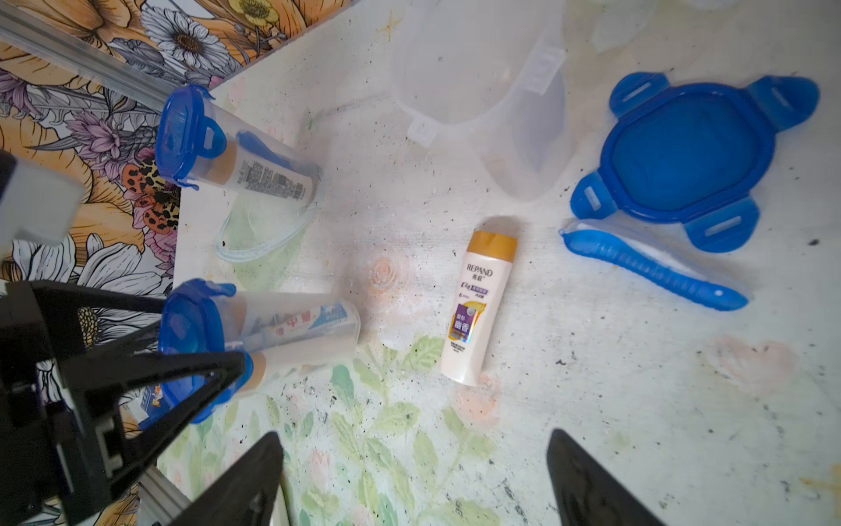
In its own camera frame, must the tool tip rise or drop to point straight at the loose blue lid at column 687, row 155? up
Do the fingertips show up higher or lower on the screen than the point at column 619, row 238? lower
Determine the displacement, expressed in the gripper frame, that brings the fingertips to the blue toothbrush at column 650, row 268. 15.8 cm to the right / 0.3 cm up / 11.7 cm forward
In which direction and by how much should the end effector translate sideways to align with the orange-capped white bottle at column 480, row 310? 5.4 cm to the right
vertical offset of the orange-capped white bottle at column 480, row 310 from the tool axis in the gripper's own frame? 4.4 cm down
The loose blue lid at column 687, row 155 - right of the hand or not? yes
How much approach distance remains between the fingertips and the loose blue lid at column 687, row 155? 14.7 cm
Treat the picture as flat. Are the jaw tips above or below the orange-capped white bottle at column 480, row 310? below
